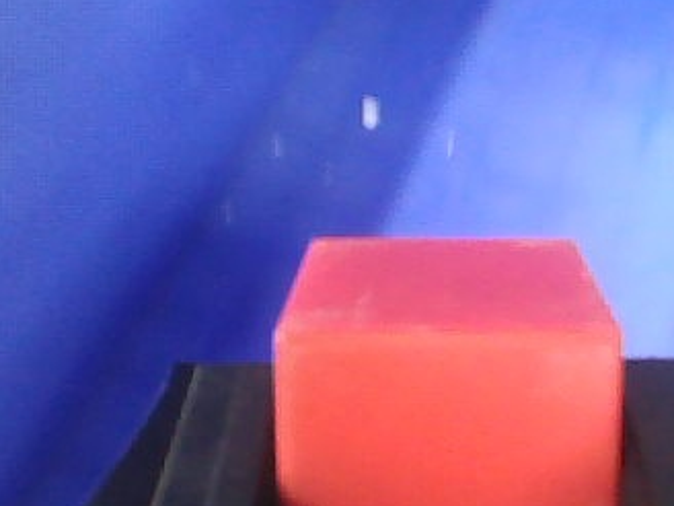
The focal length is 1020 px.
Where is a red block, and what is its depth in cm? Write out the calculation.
Pixel: (451, 369)
Endpoints: (278, 441), (619, 441)
Size in pixels = 619 - 278 = 341 px
Real size ≈ 3.3 cm
Distance = focal length · real size / size in pixels = 1020 · 3.3 / 341 = 9.9 cm
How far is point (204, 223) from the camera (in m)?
0.39
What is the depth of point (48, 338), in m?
0.32
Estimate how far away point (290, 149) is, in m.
0.41
